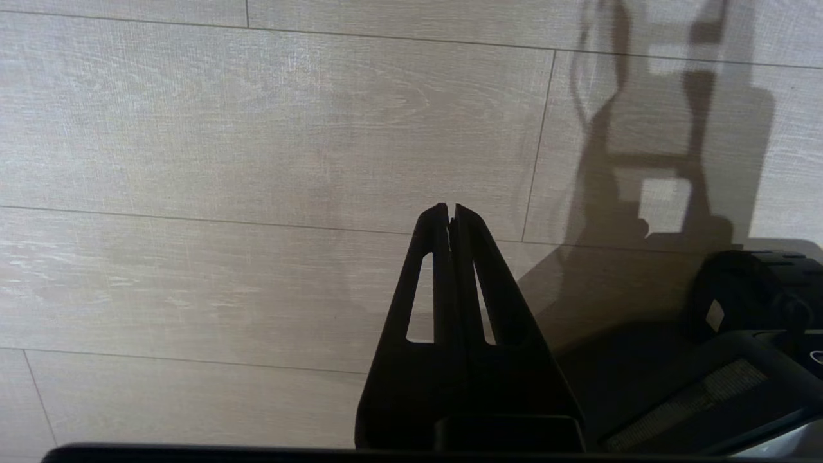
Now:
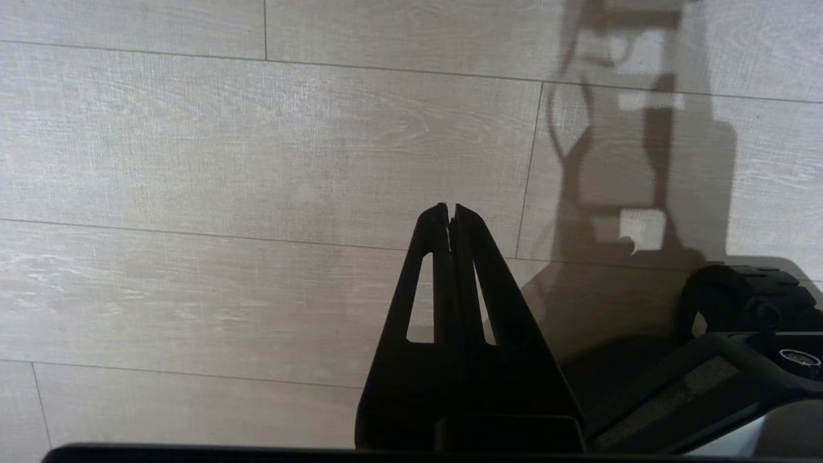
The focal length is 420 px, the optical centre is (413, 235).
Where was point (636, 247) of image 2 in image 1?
[651, 229]
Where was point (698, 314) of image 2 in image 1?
[715, 302]
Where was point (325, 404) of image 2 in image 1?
[324, 388]
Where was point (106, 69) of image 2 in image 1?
[71, 38]
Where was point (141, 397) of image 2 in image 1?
[138, 383]
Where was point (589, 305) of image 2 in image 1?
[599, 290]
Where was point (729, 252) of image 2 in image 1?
[750, 234]
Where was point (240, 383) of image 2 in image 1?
[238, 369]
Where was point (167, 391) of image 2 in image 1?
[164, 377]
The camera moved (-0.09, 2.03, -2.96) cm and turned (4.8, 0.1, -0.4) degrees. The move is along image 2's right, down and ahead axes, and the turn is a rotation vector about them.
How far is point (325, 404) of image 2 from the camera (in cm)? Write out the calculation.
In image 1: (324, 388)
Lens distortion: small
Without the rotation = (324, 388) rotated by (-4.8, -0.1, 0.4) degrees = (319, 429)
Disparity in y = 429 - 404 = 25 px
Pixels from centre = 429 - 235 = 194 px
Depth = (focal length * move down - pixels from centre * move ahead) / disparity = (420 * 2.03 - 194 * (-2.96)) / 25 = (852.6 - (-574.24)) / 25 = 1426.84 / 25 = 57.1 cm
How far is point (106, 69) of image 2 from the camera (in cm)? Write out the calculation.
In image 1: (71, 38)
Lens distortion: small
Without the rotation = (71, 38) rotated by (-4.8, -0.1, 0.4) degrees = (83, 77)
Disparity in x = 83 - 106 = -23 px
Pixels from centre = 83 - 413 = -330 px
Depth = (focal length * move right - pixels from centre * move ahead) / disparity = (420 * (-0.09) - (-330) * (-2.96)) / (-23) = (-37.8 - 976.8) / (-23) = -1014.6 / (-23) = 44.1 cm
